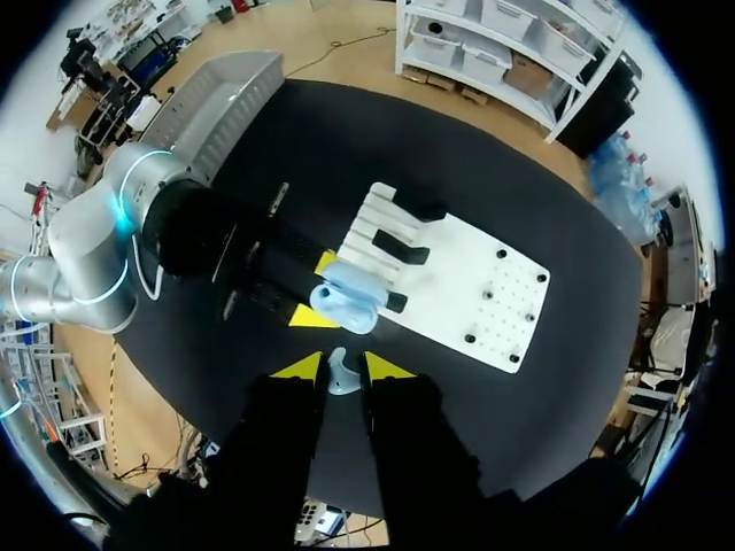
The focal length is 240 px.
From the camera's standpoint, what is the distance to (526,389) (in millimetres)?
258

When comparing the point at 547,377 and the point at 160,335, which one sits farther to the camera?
the point at 160,335

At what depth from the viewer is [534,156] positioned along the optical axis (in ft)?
3.562

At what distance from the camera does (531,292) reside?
0.899 feet

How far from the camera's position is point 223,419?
11.27 inches

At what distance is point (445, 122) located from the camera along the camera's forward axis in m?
0.333

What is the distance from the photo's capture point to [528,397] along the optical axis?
25.5 cm

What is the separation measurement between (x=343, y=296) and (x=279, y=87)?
0.459 metres

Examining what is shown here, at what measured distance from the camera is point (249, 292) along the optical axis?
186mm

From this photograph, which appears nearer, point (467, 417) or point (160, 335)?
point (467, 417)

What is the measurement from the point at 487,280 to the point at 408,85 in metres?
1.562

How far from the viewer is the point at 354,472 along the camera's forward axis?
26.3cm

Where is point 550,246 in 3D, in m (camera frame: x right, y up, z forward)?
(0.310, 0.034, 0.287)

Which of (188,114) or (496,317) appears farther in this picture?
(188,114)

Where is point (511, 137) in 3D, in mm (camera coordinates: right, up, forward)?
(995, 822, 1118)

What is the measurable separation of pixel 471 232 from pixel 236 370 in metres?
0.378

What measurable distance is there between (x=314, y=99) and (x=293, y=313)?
0.387 meters

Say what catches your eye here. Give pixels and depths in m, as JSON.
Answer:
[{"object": "pale blue earbud", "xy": [339, 374], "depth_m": 0.104}]
